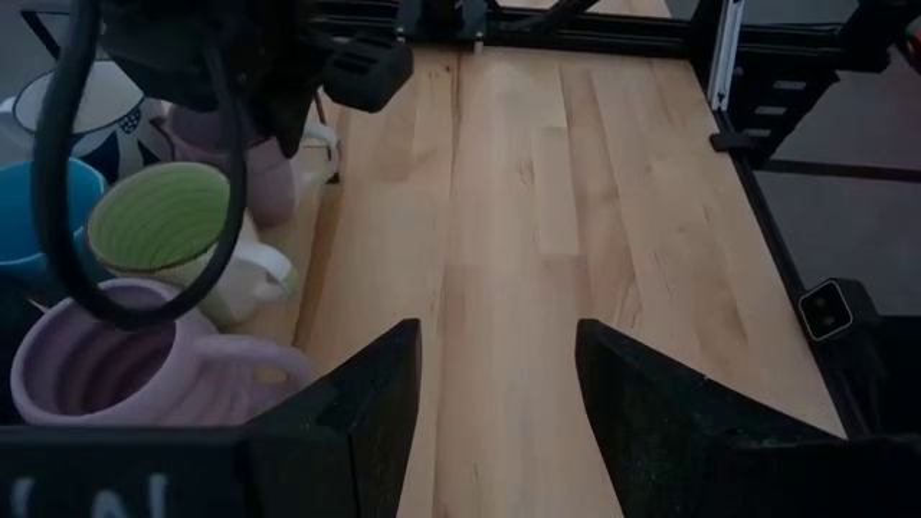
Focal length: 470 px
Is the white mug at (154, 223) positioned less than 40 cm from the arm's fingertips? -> Yes
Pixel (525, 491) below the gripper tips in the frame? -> Yes
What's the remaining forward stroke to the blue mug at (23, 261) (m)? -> 0.153 m
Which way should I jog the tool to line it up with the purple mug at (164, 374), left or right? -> Left
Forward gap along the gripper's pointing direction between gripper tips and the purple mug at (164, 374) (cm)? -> 9.5 cm
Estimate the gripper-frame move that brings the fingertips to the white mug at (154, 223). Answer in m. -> 0.214 m to the left, 0.024 m down, 0.197 m forward
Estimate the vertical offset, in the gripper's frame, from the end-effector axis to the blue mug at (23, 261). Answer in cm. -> 3.4 cm down
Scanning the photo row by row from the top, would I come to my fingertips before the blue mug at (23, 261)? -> No
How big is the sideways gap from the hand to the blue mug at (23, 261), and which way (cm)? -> 26.4 cm to the left
